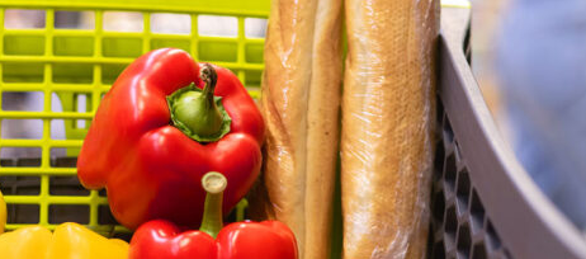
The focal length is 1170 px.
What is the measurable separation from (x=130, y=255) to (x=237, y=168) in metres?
0.12

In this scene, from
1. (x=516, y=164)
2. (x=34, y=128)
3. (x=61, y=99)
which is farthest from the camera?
(x=34, y=128)

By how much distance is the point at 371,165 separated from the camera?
1.05 metres

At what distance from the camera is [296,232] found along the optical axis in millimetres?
1086

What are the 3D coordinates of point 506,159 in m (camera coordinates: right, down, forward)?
(0.15, 0.02, 0.81)

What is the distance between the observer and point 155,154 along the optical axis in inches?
40.6

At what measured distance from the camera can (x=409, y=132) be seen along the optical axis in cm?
105

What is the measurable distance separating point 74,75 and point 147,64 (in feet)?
0.71

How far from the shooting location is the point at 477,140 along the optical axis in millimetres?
888

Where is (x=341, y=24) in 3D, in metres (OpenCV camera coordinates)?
(0.05, -0.10, 1.16)

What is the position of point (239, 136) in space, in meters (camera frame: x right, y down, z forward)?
(-0.05, 0.01, 1.07)

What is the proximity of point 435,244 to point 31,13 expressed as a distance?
7.67ft

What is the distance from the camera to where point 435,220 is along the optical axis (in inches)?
41.8

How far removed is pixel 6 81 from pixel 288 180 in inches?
13.3

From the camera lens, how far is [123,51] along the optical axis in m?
1.25

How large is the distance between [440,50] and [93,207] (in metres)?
0.37

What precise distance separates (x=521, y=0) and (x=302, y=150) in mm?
1181

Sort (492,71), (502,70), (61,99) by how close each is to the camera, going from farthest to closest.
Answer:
(492,71), (502,70), (61,99)

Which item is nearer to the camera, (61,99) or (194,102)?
(194,102)

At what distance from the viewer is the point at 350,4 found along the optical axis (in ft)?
3.61

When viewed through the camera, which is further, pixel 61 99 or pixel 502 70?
pixel 502 70

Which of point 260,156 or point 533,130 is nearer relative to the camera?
point 260,156

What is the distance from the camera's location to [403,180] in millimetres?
1046
